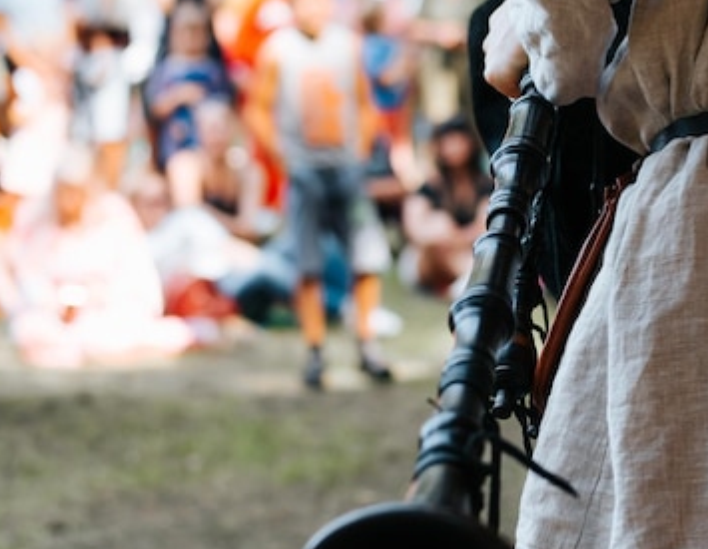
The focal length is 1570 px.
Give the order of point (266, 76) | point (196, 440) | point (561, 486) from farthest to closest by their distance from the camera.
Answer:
point (266, 76)
point (196, 440)
point (561, 486)

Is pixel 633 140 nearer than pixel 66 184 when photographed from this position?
Yes

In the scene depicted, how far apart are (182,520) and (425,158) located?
233 inches

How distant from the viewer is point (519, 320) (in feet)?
5.69

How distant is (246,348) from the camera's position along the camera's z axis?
911cm

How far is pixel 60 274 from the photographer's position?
8.84m

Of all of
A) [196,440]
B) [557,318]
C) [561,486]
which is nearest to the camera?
[561,486]

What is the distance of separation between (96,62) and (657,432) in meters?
9.13

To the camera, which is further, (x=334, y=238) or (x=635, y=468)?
(x=334, y=238)

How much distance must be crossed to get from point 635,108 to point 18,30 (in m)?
8.92

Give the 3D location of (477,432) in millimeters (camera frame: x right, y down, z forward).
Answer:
(96, 123, 1218)

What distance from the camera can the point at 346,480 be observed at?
5.70 meters

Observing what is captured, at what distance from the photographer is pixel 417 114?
11524mm

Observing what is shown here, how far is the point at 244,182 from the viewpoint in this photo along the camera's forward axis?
1005 centimetres

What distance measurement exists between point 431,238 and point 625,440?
8.73m

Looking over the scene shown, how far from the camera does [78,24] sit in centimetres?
1045

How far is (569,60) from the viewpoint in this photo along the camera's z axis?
1.56m

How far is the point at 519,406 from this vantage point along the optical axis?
1725mm

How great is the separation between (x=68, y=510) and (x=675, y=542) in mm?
4114

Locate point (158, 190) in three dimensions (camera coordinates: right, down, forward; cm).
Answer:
(-121, -52, 985)

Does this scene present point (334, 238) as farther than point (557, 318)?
Yes

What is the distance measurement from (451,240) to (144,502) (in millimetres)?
5000

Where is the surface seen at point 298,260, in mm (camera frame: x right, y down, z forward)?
(-280, -69, 7933)
